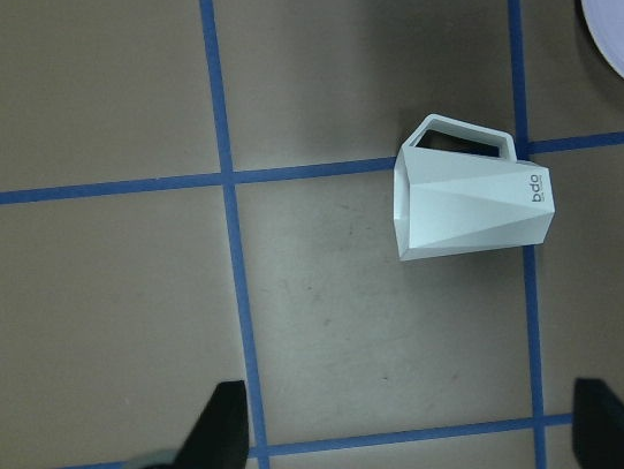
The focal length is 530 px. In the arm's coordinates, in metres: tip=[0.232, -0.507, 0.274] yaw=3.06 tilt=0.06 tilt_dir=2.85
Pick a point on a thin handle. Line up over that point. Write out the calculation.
Thin handle: at (441, 123)
Spot straight below the gripper: (367, 224)
Offset right in the image ≈ 0.059 m
Offset up in the image ≈ 0.081 m
Image right, in the arm's axes = (cos(yaw), sin(yaw)) = (cos(3.06), sin(3.06)) = (-0.997, 0.082)
Image up, in the arm's axes = (-sin(yaw), cos(yaw)) = (-0.082, -0.997)
Move = offset right × image right + offset up × image up = 0.059 × (-0.997, 0.082) + 0.081 × (-0.082, -0.997) = (-0.065, -0.076) m
New position = tip + move = (0.232, -0.507) + (-0.065, -0.076) = (0.167, -0.583) m
Distance to move = √((-0.065)² + (-0.076)²) = 0.100 m
Lined up before the move (within 0.02 m)? 0.100 ≥ 0.02, so no
